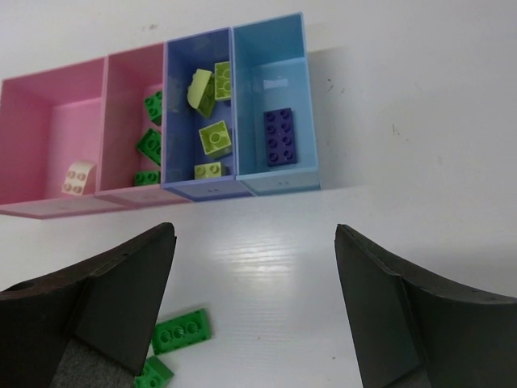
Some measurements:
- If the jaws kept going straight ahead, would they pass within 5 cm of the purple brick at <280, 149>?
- nope
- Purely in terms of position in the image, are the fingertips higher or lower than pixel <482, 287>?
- The fingertips are higher in the image.
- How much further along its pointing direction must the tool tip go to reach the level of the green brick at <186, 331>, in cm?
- 1.9 cm.
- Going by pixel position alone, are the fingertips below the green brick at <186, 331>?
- Nope.
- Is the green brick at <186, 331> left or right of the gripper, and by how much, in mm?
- From here, 77 mm to the left.
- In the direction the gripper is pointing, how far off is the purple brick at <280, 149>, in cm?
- Roughly 17.7 cm.
